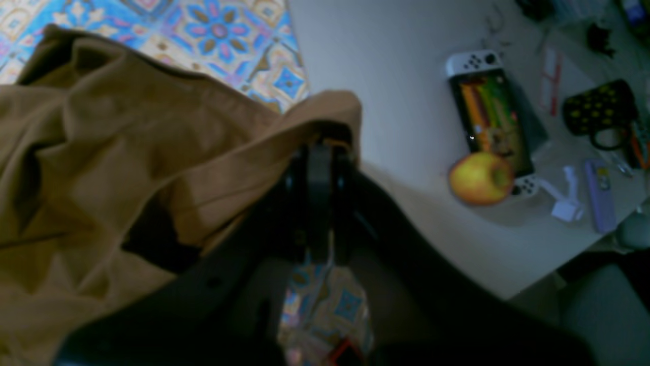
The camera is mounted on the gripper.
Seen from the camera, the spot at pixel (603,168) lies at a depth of 53.0 cm.
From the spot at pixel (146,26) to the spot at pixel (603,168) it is 76.9 cm.
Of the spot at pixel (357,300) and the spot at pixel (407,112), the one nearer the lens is the spot at pixel (357,300).
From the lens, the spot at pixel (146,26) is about 26.8 cm away.
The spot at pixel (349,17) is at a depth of 37.7 cm.
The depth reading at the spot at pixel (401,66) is 40.2 cm.
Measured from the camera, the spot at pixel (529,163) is 42.7 cm away.
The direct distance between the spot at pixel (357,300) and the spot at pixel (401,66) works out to 32.2 cm.
